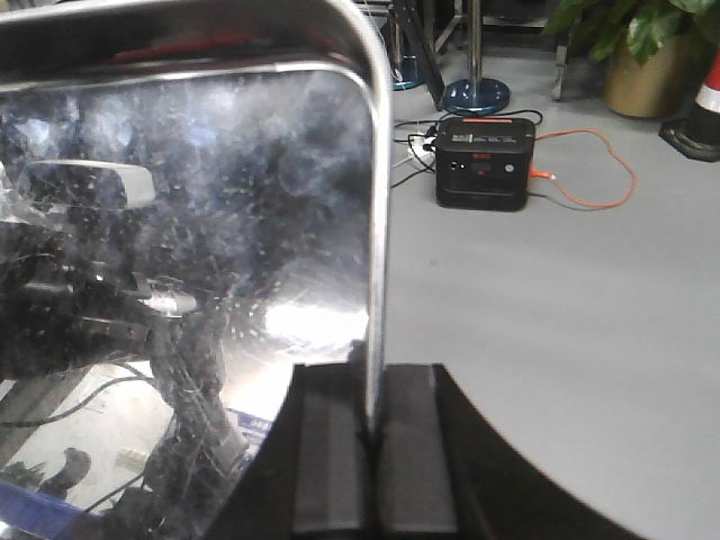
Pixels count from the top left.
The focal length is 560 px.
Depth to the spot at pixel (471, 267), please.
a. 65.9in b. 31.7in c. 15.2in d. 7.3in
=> a
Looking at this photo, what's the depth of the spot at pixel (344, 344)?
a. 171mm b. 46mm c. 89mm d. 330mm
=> a
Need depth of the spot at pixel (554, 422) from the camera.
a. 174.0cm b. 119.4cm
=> b
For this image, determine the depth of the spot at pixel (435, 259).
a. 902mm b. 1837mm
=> b
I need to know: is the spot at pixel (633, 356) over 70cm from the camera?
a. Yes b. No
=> a
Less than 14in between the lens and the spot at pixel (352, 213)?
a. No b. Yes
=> b
